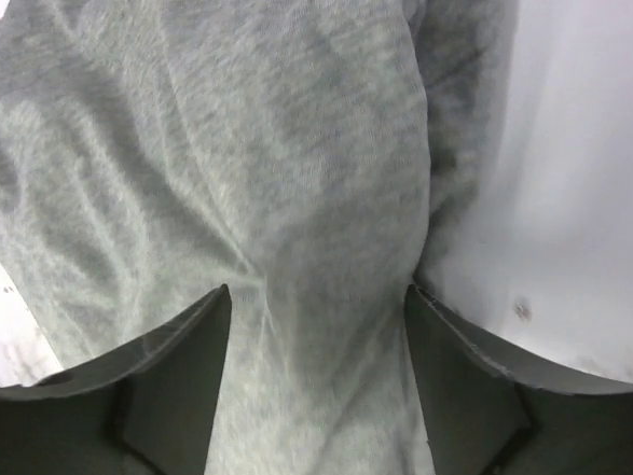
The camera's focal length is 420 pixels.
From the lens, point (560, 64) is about 11 cm away.
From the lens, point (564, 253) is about 12 cm away.
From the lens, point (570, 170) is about 12 cm away.
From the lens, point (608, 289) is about 12 cm away.
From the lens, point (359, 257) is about 13 cm away.
